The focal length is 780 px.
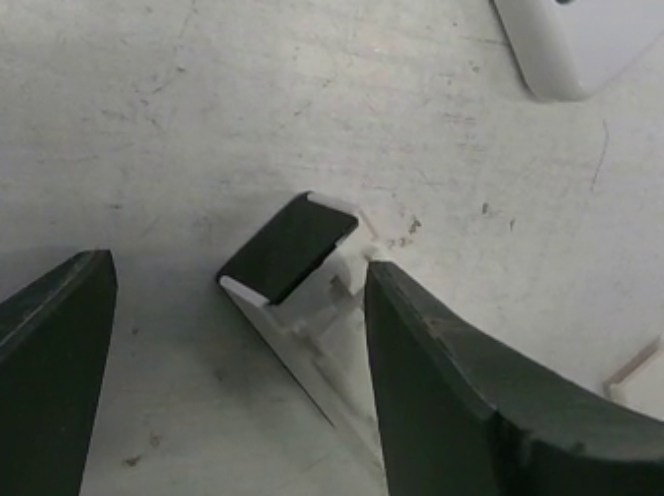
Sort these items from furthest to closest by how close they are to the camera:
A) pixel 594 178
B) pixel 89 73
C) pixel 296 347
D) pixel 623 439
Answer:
pixel 594 178 → pixel 296 347 → pixel 89 73 → pixel 623 439

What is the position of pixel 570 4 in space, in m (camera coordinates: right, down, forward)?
(0.056, -0.057, 0.184)

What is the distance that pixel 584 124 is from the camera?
219 mm

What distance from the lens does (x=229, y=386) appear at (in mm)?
172

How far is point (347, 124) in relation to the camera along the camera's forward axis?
0.574ft

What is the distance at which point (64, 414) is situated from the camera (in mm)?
120

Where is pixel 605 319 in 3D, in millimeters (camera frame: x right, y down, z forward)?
(81, 21, 242)

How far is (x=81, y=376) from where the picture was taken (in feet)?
0.429

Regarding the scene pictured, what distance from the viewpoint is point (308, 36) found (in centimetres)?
16.4

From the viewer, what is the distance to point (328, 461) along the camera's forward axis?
19.3 centimetres

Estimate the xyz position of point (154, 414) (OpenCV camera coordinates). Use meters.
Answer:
(-0.037, 0.035, 0.163)

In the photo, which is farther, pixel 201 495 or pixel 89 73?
pixel 201 495

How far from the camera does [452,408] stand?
84mm

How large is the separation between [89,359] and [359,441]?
7.8cm

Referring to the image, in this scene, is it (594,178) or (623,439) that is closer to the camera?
(623,439)

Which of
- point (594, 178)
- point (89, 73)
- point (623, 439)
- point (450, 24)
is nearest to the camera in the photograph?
point (623, 439)

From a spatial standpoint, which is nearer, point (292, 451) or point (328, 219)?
point (328, 219)

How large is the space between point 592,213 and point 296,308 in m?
0.111

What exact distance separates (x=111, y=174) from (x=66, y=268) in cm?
2.3

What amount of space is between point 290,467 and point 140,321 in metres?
0.055

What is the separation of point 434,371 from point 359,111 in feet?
0.311

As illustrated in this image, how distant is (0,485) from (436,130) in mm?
130

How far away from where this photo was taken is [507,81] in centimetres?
19.9
